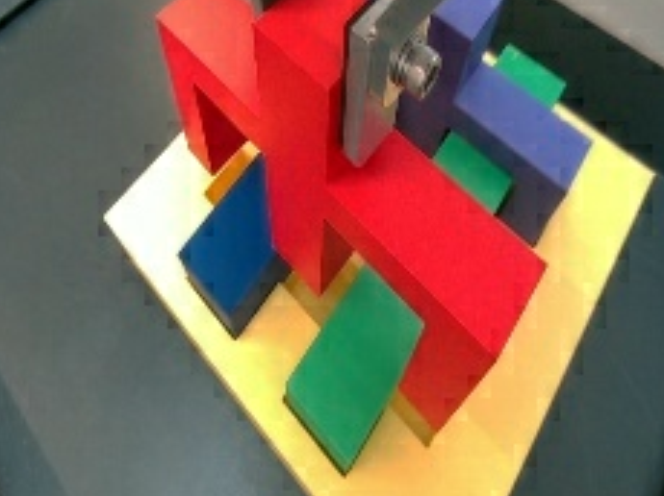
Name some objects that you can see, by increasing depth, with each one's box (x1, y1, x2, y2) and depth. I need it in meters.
1. green block: [286, 268, 424, 473]; 0.197 m
2. blue block: [179, 156, 289, 337]; 0.220 m
3. purple block: [453, 63, 592, 245]; 0.228 m
4. green block: [433, 133, 511, 213]; 0.239 m
5. green block: [497, 46, 566, 107]; 0.263 m

